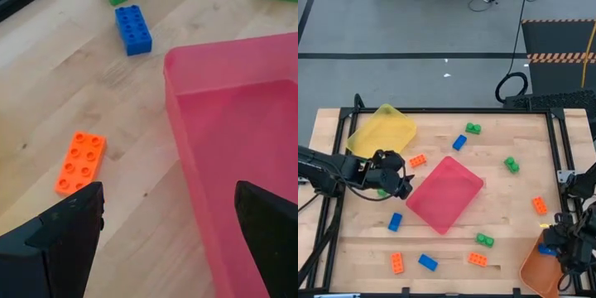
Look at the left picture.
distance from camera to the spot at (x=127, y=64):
330 millimeters
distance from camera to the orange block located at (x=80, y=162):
253 millimeters
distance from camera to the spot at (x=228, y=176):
274 millimeters
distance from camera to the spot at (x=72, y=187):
243 millimeters
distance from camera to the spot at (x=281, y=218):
76 millimeters
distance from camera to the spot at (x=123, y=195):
262 millimeters
